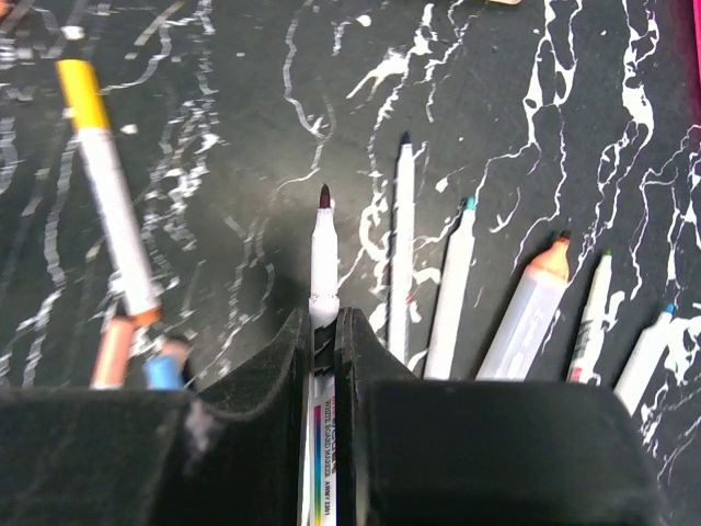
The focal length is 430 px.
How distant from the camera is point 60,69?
0.20 m

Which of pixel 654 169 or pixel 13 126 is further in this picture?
pixel 654 169

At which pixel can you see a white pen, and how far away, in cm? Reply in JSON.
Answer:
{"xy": [323, 258], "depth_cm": 14.6}

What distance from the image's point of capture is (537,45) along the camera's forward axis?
226mm

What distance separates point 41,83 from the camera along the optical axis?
7.68 inches

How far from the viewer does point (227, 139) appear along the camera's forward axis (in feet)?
0.68

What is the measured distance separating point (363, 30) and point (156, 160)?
0.393 ft

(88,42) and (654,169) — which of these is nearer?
(88,42)

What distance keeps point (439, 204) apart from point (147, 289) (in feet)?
0.49

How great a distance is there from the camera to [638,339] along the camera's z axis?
9.73 inches

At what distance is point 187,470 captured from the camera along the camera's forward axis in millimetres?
34

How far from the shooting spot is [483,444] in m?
0.03

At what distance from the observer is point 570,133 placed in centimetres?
23.2

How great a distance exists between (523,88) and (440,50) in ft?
0.16

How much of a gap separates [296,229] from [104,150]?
0.09 metres

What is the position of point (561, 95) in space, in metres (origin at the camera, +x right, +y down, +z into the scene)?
(0.113, -0.092, 0.230)

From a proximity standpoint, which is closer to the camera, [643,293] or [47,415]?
[47,415]

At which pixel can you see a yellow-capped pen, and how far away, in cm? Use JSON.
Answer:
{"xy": [107, 186], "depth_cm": 19.3}

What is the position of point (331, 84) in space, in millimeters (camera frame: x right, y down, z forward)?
(-10, -90, 213)
